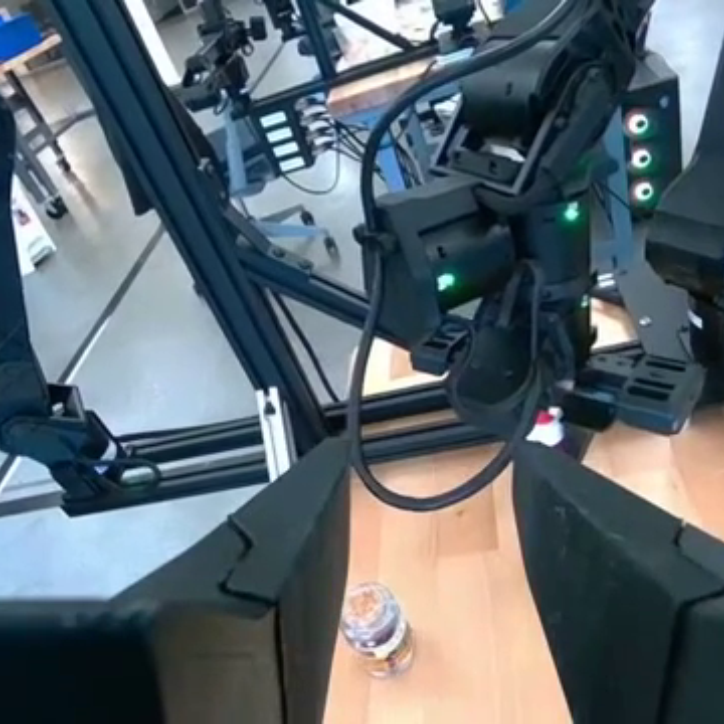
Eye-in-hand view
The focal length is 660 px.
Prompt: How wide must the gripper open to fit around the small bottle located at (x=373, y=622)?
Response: Close to 3.8 cm.

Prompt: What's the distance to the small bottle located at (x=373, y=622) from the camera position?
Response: Maybe 40.9 cm.

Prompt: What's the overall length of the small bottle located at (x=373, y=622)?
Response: About 6.4 cm.

